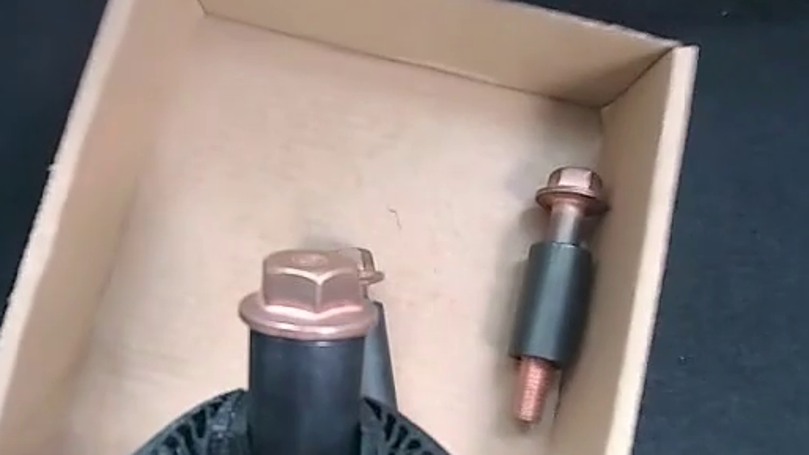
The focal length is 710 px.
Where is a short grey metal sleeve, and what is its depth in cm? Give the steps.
Position in the image: (559, 268)
Edges: (542, 357), (565, 245)
Size in the image = √((565 - 542)² + (357 - 245)²) = 114 px
Real size ≈ 3.3 cm
Distance = focal length · real size / size in the image = 710 · 3.3 / 114 = 20.6 cm
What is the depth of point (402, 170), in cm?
22.3
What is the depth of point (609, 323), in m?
0.189
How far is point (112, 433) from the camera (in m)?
0.211
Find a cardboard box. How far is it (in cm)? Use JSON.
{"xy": [279, 98], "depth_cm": 22.9}
